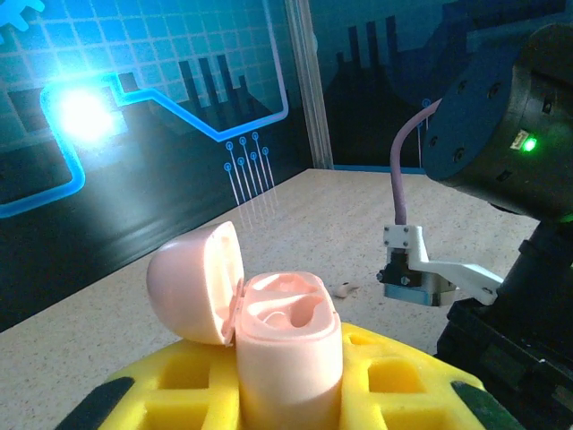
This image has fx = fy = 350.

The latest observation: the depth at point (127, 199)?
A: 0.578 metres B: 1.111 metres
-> A
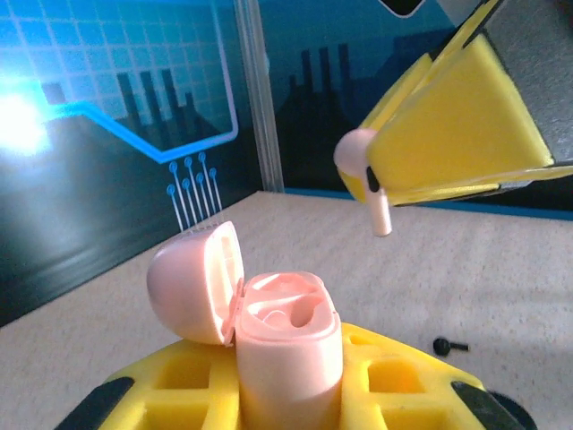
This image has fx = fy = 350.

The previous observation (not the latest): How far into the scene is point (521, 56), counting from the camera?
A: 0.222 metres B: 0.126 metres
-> B
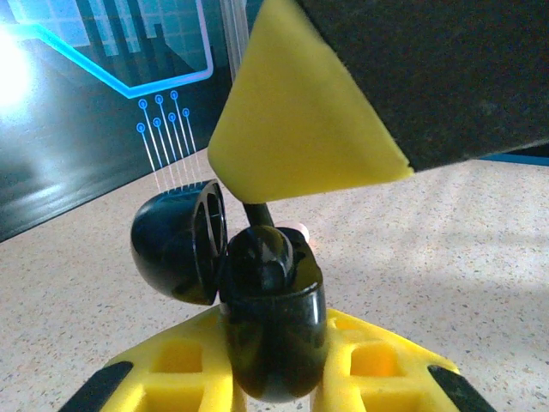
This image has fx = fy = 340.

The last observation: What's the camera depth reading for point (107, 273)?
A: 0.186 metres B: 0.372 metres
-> B
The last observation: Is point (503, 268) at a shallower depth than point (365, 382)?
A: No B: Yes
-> A
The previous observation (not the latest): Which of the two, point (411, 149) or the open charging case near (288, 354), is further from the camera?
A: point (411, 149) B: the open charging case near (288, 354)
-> A
